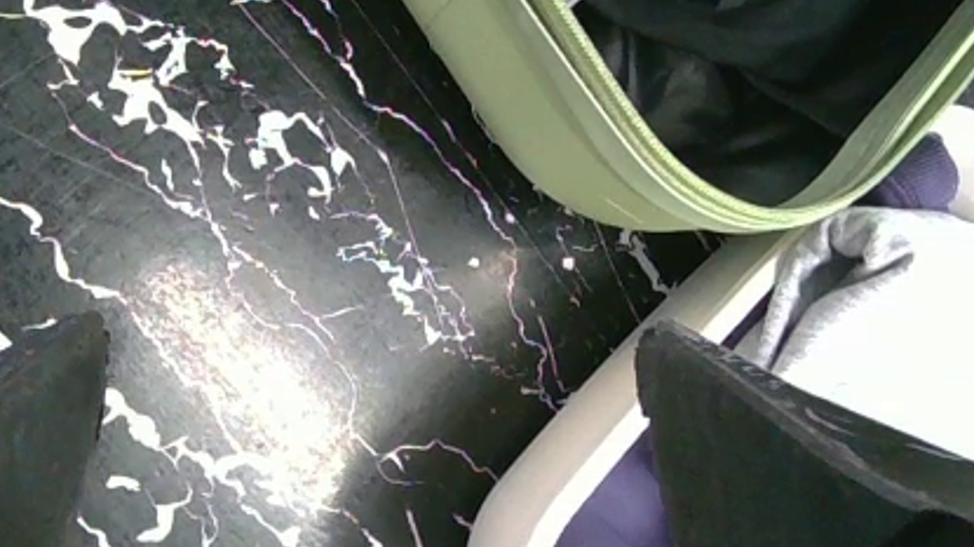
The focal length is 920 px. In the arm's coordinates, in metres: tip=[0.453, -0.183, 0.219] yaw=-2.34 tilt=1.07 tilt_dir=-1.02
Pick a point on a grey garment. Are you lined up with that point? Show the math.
Grey garment: pixel (923, 320)
Where the gripper would land if lowered straight down: (143, 349)
Gap right in the image ≈ 0.268 m
Gap up in the image ≈ 0.014 m
Image right, in the arm's axes = (cos(yaw), sin(yaw)) = (cos(-2.34), sin(-2.34)) = (-0.696, -0.718)
Image up, in the arm's axes = (-sin(yaw), cos(yaw)) = (0.718, -0.696)
Move = gap right × image right + gap up × image up = 0.268 × (-0.696, -0.718) + 0.014 × (0.718, -0.696) = (-0.176, -0.202) m
Goal = tip + move = (0.453, -0.183) + (-0.176, -0.202) = (0.277, -0.385) m
Length of the move = √((-0.176)² + (-0.202)²) = 0.268 m
Lined up (within 0.02 m)? 0.268 ≥ 0.02, so no
